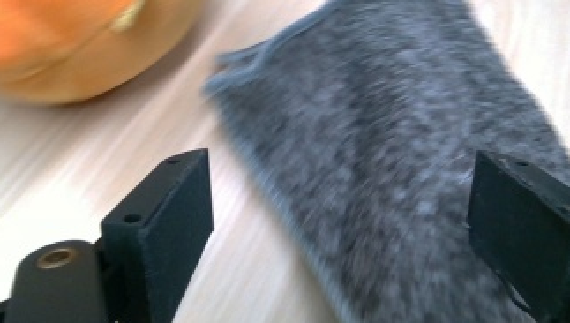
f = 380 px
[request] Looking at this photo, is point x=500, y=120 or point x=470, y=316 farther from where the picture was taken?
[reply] point x=500, y=120
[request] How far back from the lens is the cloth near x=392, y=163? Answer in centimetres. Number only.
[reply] 14.9
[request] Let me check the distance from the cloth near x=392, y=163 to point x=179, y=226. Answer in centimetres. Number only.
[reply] 9.4
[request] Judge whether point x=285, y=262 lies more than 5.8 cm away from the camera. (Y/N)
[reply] Y
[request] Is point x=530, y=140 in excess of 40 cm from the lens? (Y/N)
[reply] N
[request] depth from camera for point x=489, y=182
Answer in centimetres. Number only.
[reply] 9.1
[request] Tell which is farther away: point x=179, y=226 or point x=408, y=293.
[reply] point x=408, y=293
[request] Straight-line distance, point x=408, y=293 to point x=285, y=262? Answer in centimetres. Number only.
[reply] 4.5
